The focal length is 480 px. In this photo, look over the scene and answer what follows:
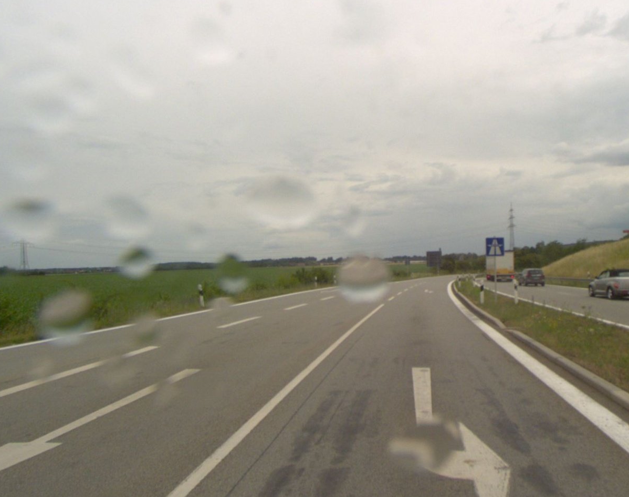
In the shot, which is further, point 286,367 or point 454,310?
point 454,310

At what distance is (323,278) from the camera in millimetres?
49194

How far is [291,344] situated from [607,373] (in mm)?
6517

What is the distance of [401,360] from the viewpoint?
834cm

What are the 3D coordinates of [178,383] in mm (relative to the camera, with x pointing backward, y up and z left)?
(-7464, -2004, 1892)

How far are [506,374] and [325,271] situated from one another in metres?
43.4

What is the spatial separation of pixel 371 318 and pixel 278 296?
48.6ft

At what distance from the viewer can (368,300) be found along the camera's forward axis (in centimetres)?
2412

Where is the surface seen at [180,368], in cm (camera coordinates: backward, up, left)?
(-860, -205, 213)

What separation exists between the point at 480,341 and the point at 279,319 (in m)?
7.70

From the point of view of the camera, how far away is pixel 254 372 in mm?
7996

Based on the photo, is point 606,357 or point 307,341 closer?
point 606,357

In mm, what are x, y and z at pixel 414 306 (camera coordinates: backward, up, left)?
(-20305, -2499, -4502)

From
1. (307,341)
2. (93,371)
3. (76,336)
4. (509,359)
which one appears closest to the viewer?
(509,359)

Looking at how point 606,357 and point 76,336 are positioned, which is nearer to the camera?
point 606,357

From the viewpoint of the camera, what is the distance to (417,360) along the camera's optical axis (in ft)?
27.0

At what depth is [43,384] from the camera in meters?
7.99

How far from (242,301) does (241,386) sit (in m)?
18.8

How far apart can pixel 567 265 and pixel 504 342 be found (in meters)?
51.3

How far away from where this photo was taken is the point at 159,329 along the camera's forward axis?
14868mm

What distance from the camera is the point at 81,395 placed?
7105 millimetres

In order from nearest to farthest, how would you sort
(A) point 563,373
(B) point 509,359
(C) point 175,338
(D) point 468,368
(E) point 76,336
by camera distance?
(A) point 563,373, (D) point 468,368, (B) point 509,359, (C) point 175,338, (E) point 76,336

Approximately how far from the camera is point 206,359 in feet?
30.6
